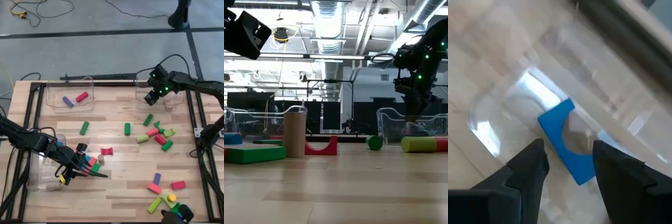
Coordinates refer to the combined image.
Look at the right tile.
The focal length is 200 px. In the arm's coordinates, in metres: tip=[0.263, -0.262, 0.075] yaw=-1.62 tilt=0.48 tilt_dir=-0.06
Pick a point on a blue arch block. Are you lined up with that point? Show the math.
Blue arch block: pixel (560, 134)
Spot straight below the gripper: (564, 144)
Offset right in the picture ≈ -0.003 m
Offset up in the picture ≈ 0.008 m
Picture right, in the arm's axes = (cos(yaw), sin(yaw)) = (cos(-1.62), sin(-1.62)) = (-0.049, -0.999)
Picture up, in the arm's axes = (-sin(yaw), cos(yaw)) = (0.999, -0.049)
Move = offset right × picture right + offset up × picture up = -0.003 × (-0.049, -0.999) + 0.008 × (0.999, -0.049) = (0.008, 0.003) m
Target = tip + move = (0.263, -0.262) + (0.008, 0.003) = (0.271, -0.259) m
Distance to move = √(0.008² + 0.003²) = 0.009 m
Lined up (within 0.02 m)? 0.009 < 0.02, so yes
